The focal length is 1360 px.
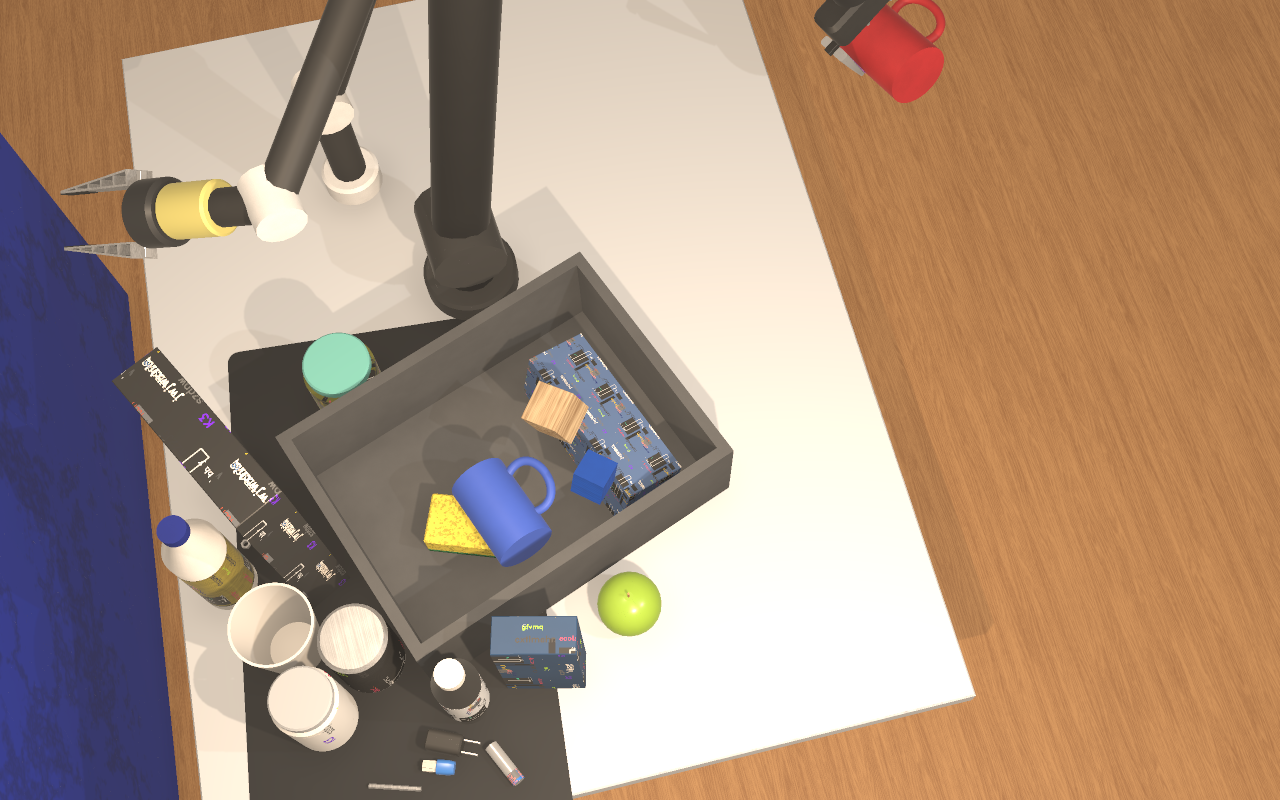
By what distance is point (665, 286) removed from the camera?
5.522 ft

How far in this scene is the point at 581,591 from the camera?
1.534 metres

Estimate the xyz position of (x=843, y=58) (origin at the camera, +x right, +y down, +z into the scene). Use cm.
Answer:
(21.9, -36.7, 146.2)

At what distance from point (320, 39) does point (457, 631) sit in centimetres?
62.4

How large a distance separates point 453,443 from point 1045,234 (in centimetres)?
127.5

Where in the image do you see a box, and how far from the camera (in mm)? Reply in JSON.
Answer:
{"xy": [605, 421], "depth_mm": 1525}

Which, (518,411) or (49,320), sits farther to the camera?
(49,320)

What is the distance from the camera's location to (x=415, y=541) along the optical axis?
61.27 inches

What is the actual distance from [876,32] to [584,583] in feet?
2.269

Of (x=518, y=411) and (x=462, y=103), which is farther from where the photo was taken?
(x=518, y=411)

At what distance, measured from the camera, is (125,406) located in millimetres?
2221

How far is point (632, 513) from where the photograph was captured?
1.442m

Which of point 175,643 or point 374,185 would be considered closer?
point 374,185

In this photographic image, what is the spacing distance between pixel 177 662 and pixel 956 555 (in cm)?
124.1

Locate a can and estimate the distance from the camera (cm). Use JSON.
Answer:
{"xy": [361, 648], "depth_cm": 140.1}

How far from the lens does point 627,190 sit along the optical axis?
68.43 inches

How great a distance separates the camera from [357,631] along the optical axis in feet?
4.618

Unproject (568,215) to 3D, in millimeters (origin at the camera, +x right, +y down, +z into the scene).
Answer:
(-91, -234, 1725)

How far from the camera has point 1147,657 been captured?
6.901 feet
